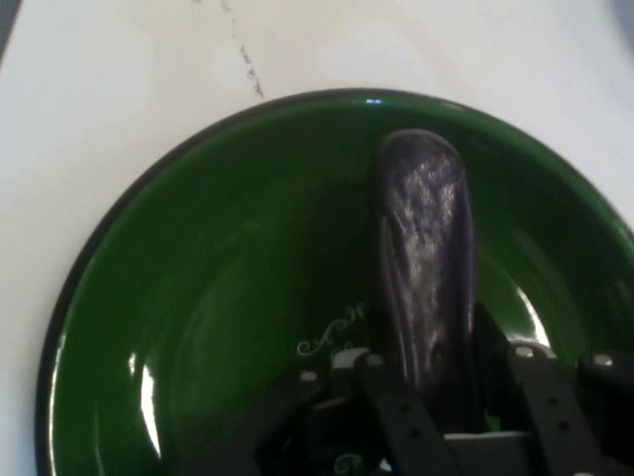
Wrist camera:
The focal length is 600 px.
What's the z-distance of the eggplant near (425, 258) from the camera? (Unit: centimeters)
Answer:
about 17.0 centimeters
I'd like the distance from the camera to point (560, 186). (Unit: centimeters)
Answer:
about 22.7 centimeters
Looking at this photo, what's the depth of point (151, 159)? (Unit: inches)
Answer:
about 9.6 inches
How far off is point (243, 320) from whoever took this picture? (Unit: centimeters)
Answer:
about 22.9 centimeters
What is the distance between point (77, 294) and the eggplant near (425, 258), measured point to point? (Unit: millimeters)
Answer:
about 119 millimeters
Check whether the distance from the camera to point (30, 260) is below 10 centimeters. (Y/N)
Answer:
N
